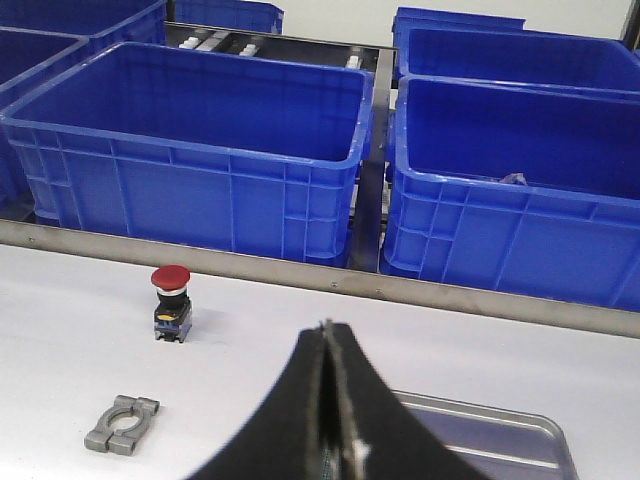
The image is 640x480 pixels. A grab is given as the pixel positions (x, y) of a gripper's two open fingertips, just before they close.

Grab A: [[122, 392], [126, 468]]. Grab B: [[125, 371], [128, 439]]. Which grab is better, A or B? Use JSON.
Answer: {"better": "A", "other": "finger_hits_object"}

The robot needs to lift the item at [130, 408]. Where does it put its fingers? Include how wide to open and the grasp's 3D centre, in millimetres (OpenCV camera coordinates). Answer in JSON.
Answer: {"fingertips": [[89, 420], [159, 434]], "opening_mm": 63, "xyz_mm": [-164, 170, 424]}

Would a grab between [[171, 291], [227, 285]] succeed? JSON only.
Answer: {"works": false, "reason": "finger_hits_object"}

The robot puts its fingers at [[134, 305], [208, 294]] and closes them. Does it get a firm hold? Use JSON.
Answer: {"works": true}

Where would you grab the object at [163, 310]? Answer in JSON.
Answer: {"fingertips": [[142, 303], [201, 296]]}

